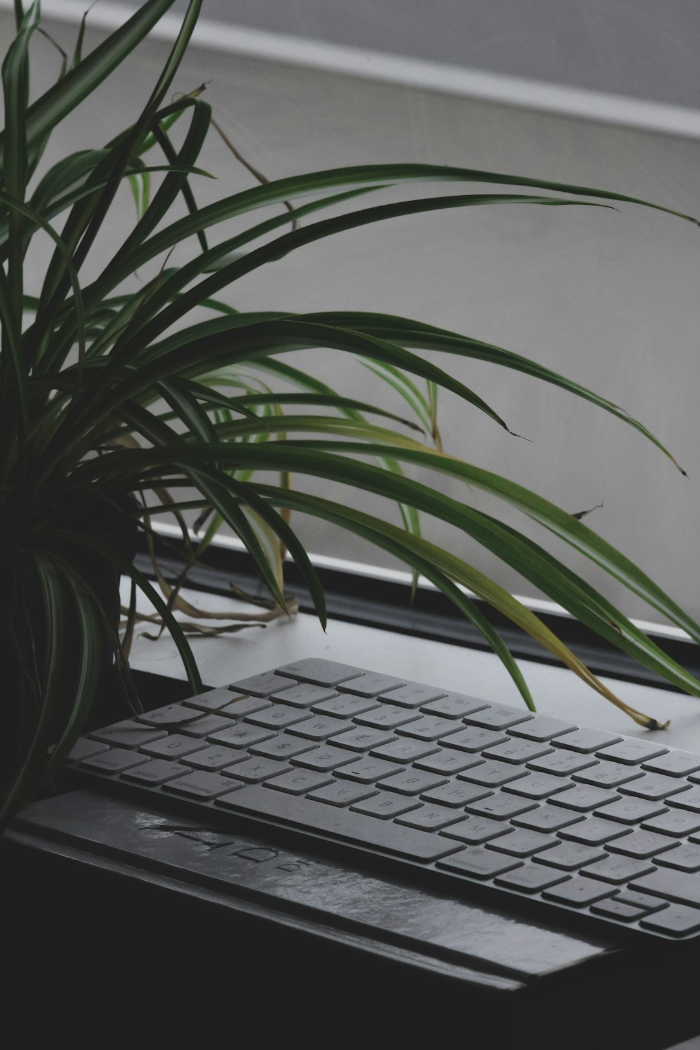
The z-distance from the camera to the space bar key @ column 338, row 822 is 681 millimetres.
